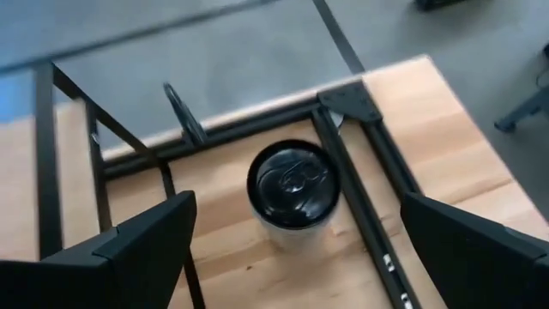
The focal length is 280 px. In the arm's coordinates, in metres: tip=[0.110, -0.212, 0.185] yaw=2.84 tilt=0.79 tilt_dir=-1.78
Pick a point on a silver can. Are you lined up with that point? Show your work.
Silver can: pixel (293, 184)
Spot straight below the gripper: (306, 224)
Gap right in the picture ≈ -0.007 m
Gap up in the picture ≈ 0.023 m
Picture right, in the arm's axes = (cos(yaw), sin(yaw)) = (cos(2.84), sin(2.84)) = (-0.955, 0.297)
Picture up, in the arm's axes = (-sin(yaw), cos(yaw)) = (-0.297, -0.955)
Move = gap right × picture right + gap up × picture up = -0.007 × (-0.955, 0.297) + 0.023 × (-0.297, -0.955) = (0.000, -0.024) m
Goal = tip + move = (0.110, -0.212) + (0.000, -0.024) = (0.110, -0.236) m
Length of the move = √(0.000² + (-0.024)²) = 0.024 m
Lined up (within 0.02 m)? 0.024 ≥ 0.02, so no
